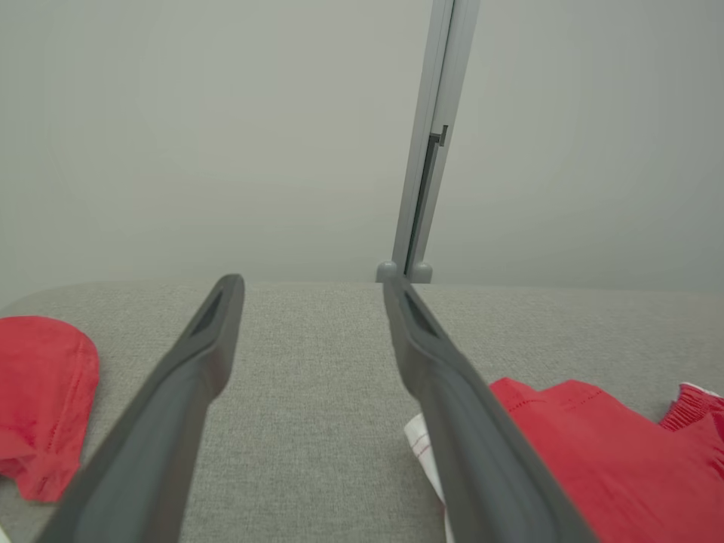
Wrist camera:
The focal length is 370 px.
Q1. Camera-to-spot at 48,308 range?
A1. Approximately 340mm

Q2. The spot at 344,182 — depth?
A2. Approximately 662mm

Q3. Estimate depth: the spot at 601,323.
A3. Approximately 396mm

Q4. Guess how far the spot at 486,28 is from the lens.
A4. Approximately 570mm

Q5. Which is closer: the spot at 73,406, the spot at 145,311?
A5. The spot at 73,406

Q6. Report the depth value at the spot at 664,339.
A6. Approximately 378mm

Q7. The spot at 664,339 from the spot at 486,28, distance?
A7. Approximately 494mm

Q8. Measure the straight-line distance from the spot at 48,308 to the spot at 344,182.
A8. Approximately 475mm

